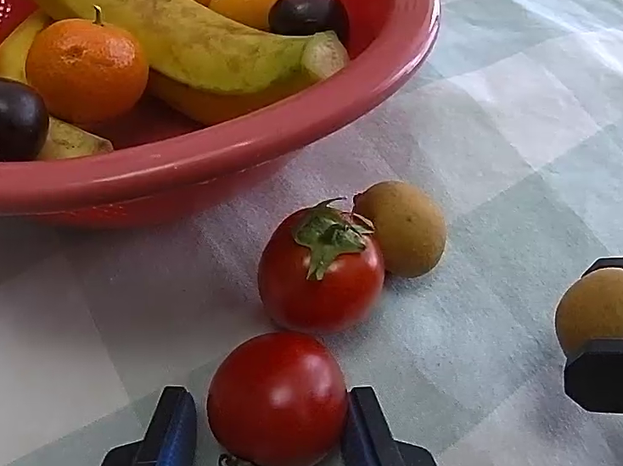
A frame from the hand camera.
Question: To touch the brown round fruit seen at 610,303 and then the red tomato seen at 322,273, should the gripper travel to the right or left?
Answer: Left.

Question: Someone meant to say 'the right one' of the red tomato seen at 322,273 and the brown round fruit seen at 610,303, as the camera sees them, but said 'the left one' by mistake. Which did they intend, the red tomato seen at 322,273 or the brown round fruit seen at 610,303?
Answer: The brown round fruit.

